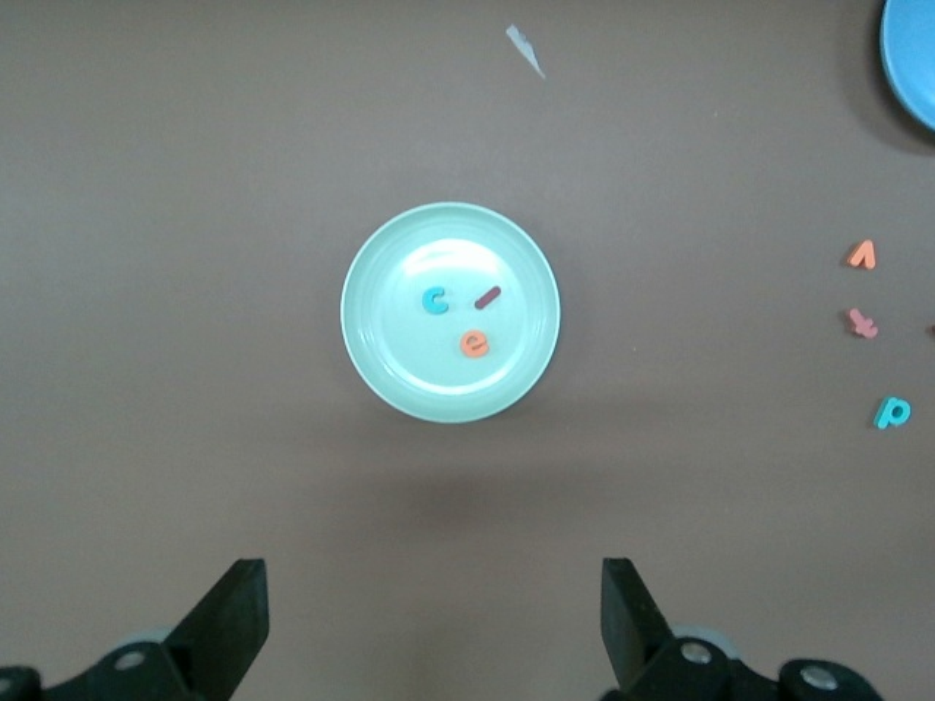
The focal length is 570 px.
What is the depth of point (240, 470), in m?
0.556
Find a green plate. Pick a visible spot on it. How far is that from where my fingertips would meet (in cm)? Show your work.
Where the fingertips would meet: pixel (436, 570), depth ≈ 16.4 cm
Green plate: pixel (424, 365), depth ≈ 53.4 cm
Ahead = object depth − fingertip depth = 53.4 − 16.4 = 37.0 cm
Right of the fingertips ≈ -3.5 cm
Down from the fingertips ≈ -5.4 cm
Distance = √(ahead² + right² + down²) = √(37.0² + (-3.5)² + (-5.4)²) = 37.6 cm
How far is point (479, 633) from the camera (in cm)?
57.2
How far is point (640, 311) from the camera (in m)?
0.532
